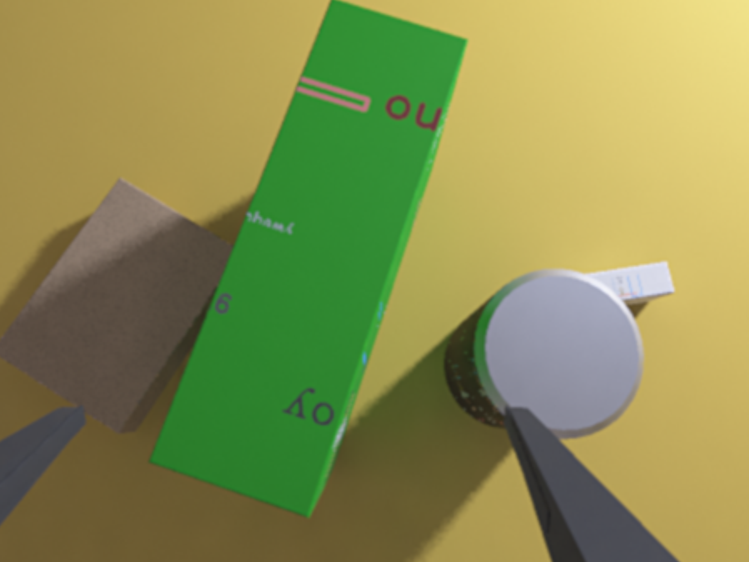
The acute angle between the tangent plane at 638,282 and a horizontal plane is 0°.
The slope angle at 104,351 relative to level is 0°.
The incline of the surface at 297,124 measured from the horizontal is 0°.
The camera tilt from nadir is 12°.
